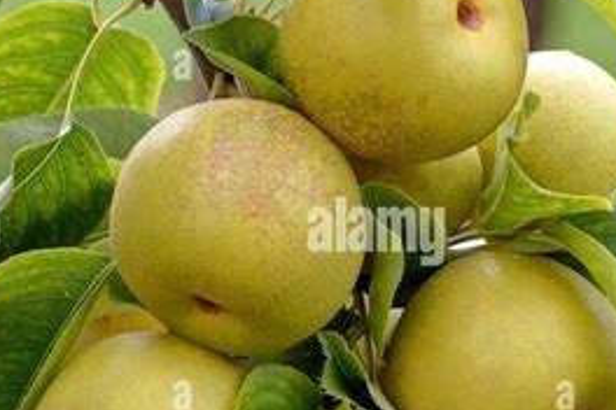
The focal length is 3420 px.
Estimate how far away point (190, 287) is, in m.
0.926
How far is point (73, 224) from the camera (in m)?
0.988
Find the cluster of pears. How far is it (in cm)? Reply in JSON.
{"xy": [278, 285], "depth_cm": 92.2}
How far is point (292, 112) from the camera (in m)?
0.937
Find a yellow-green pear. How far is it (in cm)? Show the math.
Position in the image: (239, 227)
Endpoints: (157, 126), (320, 327)
Size in pixels = sqrt((320 - 157)^2 + (327 - 126)^2) = 259 px
True size: about 7.0 cm
Depth = focal length * true size / size in pixels = 3420 * 7.0 / 259 = 92.4 cm
